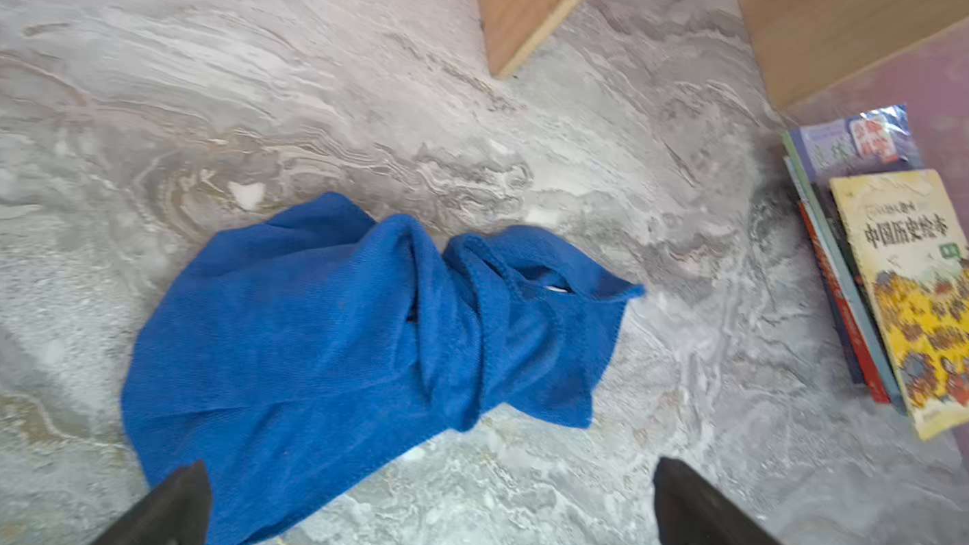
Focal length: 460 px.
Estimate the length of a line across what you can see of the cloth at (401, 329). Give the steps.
Actual size ≈ 32.5 cm
Edge pixels: (124, 426), (593, 262)
Size in the image = √((593 − 124)² + (426 − 262)²) = 497 px
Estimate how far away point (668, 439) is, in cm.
37.2
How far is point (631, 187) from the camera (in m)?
0.429
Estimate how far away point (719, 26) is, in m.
0.552
